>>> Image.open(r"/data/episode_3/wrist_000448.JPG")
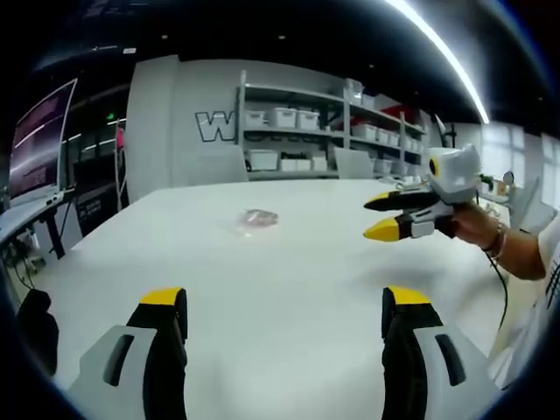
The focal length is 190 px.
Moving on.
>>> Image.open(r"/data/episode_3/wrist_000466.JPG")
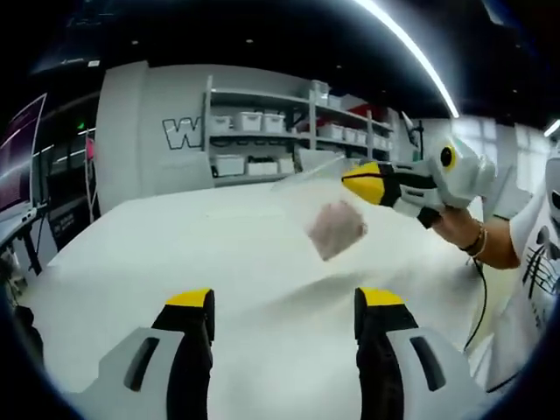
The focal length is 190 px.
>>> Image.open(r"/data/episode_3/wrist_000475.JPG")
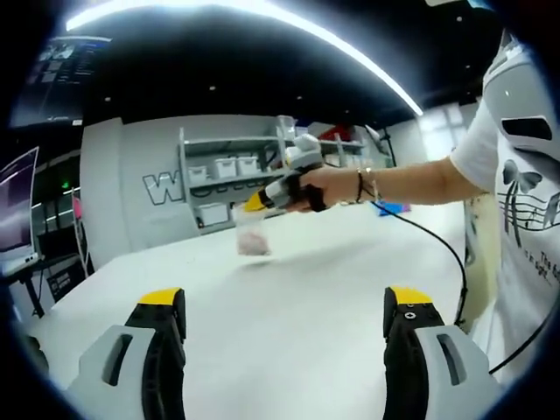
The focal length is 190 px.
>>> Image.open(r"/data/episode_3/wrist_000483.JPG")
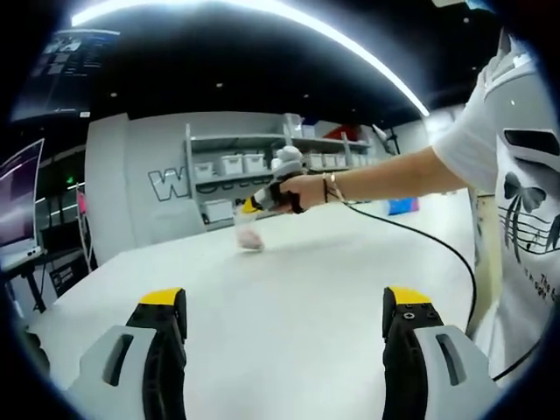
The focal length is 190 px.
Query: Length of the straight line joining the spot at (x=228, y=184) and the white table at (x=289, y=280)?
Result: ~2.88 m.
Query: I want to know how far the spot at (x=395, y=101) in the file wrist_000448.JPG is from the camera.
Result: ~3.55 m.
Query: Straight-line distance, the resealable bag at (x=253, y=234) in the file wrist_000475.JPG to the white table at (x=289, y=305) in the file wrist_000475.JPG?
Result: ~0.18 m.
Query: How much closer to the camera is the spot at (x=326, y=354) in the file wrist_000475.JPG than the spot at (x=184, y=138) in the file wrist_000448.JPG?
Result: 2.22 m.
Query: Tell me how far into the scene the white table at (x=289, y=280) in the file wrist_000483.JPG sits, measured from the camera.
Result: ~0.30 m.
